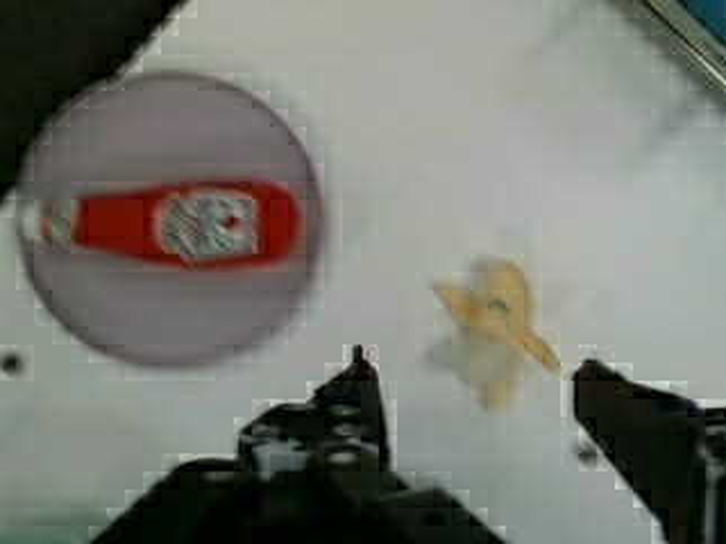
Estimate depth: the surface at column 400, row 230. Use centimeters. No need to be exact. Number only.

58

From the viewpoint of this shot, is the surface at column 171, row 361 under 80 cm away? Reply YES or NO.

YES

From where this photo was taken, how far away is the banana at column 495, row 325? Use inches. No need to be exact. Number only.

23

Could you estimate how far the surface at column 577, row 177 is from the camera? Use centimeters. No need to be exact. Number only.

59

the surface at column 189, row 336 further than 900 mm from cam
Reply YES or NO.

NO

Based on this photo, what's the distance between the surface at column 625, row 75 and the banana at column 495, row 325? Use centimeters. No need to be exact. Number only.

24

